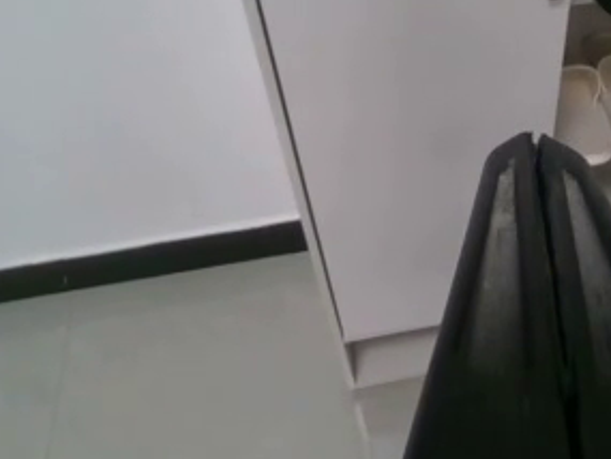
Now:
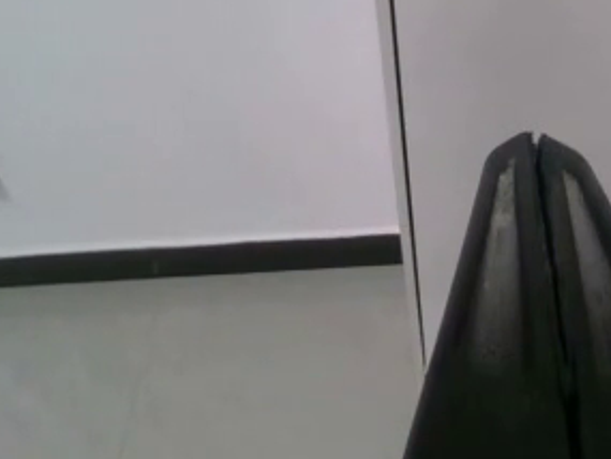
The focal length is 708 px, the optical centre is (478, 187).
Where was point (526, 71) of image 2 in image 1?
[387, 28]
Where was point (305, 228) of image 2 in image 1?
[214, 223]
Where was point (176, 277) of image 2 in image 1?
[87, 288]
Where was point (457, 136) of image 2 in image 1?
[333, 97]
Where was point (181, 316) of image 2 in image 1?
[96, 325]
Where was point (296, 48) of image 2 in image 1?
[180, 40]
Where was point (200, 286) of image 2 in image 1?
[113, 294]
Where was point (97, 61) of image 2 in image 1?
out of view
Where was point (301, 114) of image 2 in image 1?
[194, 107]
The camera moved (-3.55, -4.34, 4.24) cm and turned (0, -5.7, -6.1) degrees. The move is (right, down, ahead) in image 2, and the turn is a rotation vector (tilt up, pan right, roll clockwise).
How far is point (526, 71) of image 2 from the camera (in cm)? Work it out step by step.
In image 1: (387, 28)
Lens distortion: small
Corrected for the turn = (387, 28) rotated by (0, 5.7, 6.1) degrees = (475, 24)
Shift in x = 475 − 526 = -51 px
Pixels from centre = 475 − 478 = -3 px
Depth = (focal length × move right − pixels from centre × move ahead) / shift = (708 × (-3.55) − (-3) × 4.24) / (-51) = (-2513.4 − (-12.72)) / (-51) = -2500.68 / (-51) = 49.0 cm
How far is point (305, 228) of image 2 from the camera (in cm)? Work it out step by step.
In image 1: (214, 223)
Lens distortion: small
Corrected for the turn = (214, 223) rotated by (0, 5.7, 6.1) degrees = (289, 198)
Shift in y = 198 − 228 = -30 px
Pixels from centre = 198 − 187 = 11 px
Depth = (focal length × move down − pixels from centre × move ahead) / shift = (708 × (-4.34) − 11 × 4.24) / (-30) = (-3072.72 − 46.64) / (-30) = -3119.36 / (-30) = 104.0 cm
